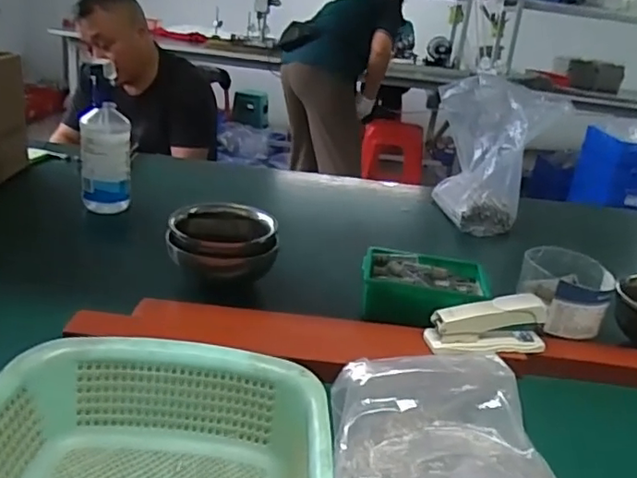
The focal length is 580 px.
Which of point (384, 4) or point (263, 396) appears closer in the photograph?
point (263, 396)

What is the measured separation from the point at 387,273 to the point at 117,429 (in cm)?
35.6

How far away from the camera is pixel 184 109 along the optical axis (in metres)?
1.656

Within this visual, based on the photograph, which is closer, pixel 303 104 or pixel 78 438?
pixel 78 438

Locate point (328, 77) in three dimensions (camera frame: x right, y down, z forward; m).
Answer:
(0.039, -0.647, 2.331)

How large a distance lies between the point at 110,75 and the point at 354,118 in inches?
66.81

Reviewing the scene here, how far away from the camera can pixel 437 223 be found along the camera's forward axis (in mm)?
1039

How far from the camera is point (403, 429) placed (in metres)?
0.471

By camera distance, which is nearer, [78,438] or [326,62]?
[78,438]

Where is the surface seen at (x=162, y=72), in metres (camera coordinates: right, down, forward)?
(-0.435, -0.466, 1.625)

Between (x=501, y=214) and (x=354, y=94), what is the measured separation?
149.6 cm

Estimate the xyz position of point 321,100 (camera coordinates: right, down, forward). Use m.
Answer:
(0.013, -0.567, 2.369)

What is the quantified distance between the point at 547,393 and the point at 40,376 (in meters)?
0.580

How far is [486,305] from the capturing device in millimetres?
583

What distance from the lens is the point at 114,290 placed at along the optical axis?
3.438ft

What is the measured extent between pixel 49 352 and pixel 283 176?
754 mm

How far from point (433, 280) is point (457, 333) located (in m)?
0.112

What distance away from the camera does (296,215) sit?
3.590ft

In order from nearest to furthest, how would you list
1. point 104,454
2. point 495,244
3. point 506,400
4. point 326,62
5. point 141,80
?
point 104,454, point 506,400, point 495,244, point 141,80, point 326,62

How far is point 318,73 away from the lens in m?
2.314

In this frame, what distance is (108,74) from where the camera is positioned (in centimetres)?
77.7

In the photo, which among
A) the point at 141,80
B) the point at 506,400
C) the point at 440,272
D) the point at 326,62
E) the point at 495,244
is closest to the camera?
the point at 506,400

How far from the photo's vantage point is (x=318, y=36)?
225.3cm
